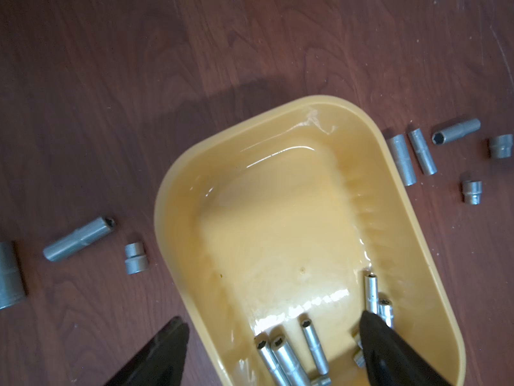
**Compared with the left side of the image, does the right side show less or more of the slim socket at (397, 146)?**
more

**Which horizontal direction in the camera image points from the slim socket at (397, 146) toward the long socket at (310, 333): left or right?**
left

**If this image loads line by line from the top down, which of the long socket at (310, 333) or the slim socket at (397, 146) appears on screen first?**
the slim socket

